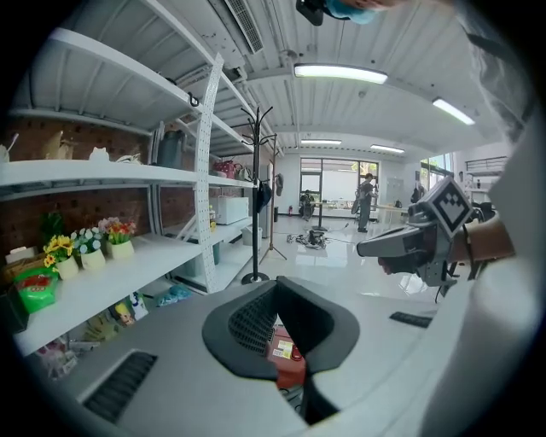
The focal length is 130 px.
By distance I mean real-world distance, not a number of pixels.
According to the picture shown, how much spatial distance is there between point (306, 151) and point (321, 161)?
0.715 meters

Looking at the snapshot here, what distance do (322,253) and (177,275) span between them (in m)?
1.966

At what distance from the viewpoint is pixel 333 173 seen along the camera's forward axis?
476.4 centimetres

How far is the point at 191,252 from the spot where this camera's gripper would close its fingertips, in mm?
722

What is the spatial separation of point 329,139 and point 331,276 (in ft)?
11.953

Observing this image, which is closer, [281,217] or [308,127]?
[308,127]

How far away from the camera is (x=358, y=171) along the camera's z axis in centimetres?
456.6

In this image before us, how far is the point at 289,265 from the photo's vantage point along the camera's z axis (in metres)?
1.627

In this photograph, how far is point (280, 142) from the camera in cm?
430.3

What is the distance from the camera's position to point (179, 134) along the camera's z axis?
0.502 meters

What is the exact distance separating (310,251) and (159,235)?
6.633 ft

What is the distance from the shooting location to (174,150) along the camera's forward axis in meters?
0.499

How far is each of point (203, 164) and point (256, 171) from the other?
503 mm

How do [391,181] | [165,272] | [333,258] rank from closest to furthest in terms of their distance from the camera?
[165,272] → [333,258] → [391,181]

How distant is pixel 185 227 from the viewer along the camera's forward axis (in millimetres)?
733

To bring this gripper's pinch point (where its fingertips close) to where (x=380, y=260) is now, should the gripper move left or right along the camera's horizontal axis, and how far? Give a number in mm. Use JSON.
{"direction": "right", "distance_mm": 178}

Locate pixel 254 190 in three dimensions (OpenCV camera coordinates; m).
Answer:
(-0.178, -0.234, 1.117)

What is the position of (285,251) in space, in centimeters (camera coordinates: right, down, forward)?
(17.6, 56.7, 206.4)

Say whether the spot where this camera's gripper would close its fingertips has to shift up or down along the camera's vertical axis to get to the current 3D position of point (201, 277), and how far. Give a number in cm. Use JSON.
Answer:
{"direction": "down", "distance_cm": 48.4}

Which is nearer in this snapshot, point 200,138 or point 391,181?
point 200,138

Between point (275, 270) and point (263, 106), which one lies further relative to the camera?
point (263, 106)

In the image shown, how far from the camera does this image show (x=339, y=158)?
180.85 inches

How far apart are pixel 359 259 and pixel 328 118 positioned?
3.244 metres

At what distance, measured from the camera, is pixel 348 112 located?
2203 millimetres

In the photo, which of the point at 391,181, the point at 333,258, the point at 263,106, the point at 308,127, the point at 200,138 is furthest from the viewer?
the point at 391,181

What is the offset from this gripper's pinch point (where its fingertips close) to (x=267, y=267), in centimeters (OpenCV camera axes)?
(-10.1, 59.6, 146.7)

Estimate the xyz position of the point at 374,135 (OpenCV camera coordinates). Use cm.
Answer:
(282.4, -230.8, 270.0)
